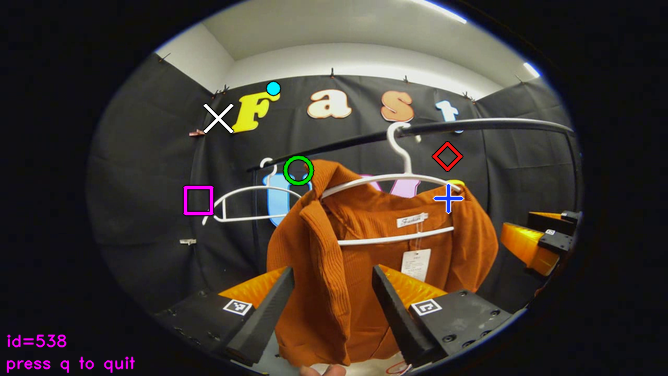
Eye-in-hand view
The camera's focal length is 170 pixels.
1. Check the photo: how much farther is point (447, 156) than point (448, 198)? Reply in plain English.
Roughly 50.3cm.
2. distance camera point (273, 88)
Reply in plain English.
Somewhere near 81.5cm.
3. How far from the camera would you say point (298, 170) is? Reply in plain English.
The depth is 78.2cm.
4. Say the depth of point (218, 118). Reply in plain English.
The depth is 78.2cm.
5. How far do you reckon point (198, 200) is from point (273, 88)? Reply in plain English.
approx 89.0cm
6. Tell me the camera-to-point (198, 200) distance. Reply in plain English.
Its depth is about 72.5cm.
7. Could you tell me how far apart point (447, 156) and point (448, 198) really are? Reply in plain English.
They're about 70.4cm apart.
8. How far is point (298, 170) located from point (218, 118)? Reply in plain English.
Looks like 69.3cm.
